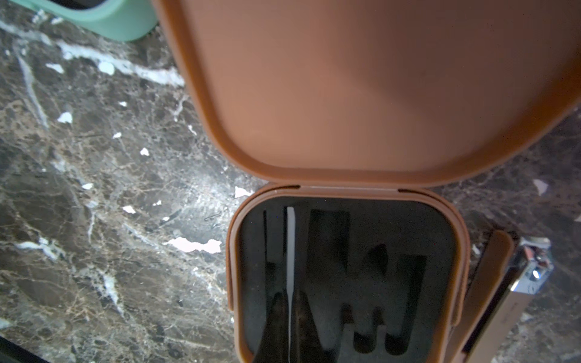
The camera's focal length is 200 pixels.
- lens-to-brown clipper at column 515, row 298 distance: 3.9 inches
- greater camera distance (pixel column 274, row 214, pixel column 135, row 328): pixel column 135, row 328
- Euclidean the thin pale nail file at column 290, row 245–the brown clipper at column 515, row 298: 4.4 inches
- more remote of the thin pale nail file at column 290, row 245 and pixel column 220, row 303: pixel column 220, row 303
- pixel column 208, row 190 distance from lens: 4.4 inches
